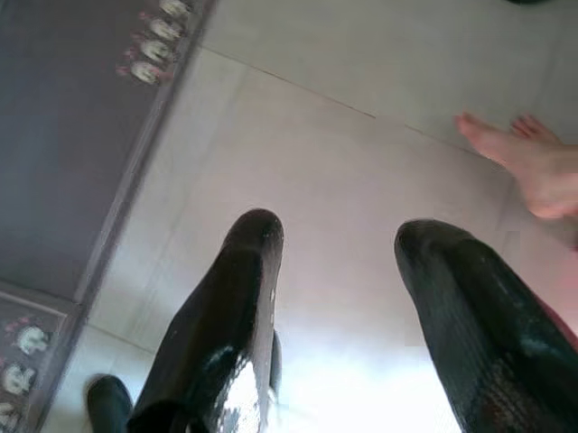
**Which of the point at <506, 79> and the point at <134, 123> is at the front, depth-wise?**
The point at <134, 123>

**Give me the depth of the point at <113, 179>.**
27.3 inches

**What's the depth of the point at <277, 260> in this frame?**
3.7 inches

